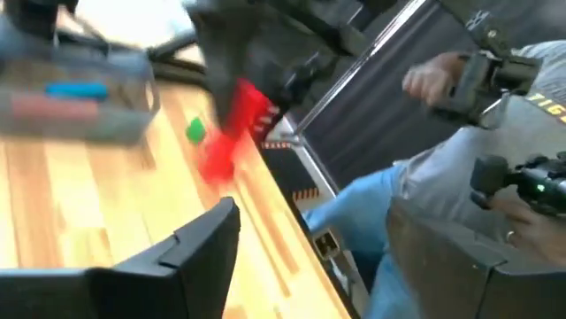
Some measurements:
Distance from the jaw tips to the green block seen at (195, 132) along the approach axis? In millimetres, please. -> 404 millimetres.
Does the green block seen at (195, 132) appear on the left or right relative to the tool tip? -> Left.
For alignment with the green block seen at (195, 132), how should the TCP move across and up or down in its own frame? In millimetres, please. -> Left by 173 millimetres; down by 70 millimetres.
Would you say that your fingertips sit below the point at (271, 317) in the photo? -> No.
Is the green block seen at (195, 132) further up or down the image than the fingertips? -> Up.
